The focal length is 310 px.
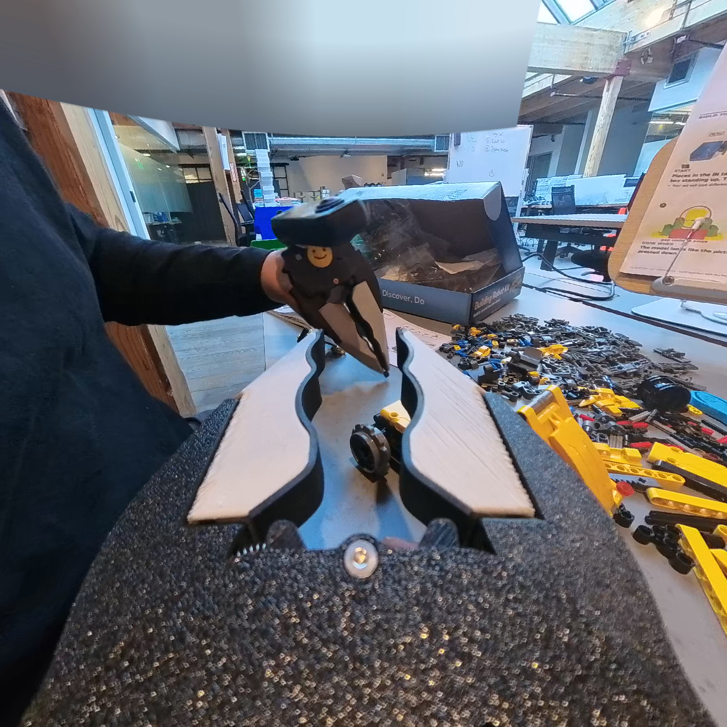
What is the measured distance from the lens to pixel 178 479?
0.225 ft

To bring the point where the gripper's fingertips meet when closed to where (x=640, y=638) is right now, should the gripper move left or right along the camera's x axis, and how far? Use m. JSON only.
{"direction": "right", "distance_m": 0.042}

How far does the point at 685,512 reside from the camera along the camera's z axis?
195 millimetres

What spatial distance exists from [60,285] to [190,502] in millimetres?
226

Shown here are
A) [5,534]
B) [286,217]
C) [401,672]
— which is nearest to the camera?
[401,672]

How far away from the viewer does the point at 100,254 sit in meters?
0.347

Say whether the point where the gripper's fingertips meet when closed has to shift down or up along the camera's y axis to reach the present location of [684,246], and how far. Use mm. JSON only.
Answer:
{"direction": "up", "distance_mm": 145}

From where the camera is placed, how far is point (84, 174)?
74.1 centimetres

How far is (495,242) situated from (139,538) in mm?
535

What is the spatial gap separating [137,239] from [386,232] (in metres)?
0.407

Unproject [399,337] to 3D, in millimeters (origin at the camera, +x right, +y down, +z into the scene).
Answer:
(15, -11, 130)

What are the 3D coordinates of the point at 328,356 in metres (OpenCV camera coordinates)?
(-0.047, -0.010, 0.412)

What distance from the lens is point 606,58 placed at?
4.983m

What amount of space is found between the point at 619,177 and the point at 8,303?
535.5 cm

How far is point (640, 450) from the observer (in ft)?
0.785

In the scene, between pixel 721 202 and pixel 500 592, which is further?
pixel 721 202

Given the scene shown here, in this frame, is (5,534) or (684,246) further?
(684,246)

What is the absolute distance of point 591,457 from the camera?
161 millimetres

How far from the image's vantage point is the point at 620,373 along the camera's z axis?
13.30 inches

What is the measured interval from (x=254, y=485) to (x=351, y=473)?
174mm

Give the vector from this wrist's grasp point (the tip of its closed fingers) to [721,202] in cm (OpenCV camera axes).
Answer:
(47.0, -19.7, 24.8)

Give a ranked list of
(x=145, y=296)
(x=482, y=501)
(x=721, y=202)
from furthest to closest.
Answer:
1. (x=721, y=202)
2. (x=145, y=296)
3. (x=482, y=501)

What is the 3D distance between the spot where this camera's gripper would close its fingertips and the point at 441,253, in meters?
0.515

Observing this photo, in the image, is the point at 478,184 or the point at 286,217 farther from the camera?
the point at 478,184

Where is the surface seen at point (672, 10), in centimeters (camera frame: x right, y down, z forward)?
(451.1, -515.2, 445.6)

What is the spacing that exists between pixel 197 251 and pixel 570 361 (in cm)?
46.8

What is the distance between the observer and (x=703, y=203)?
0.411m
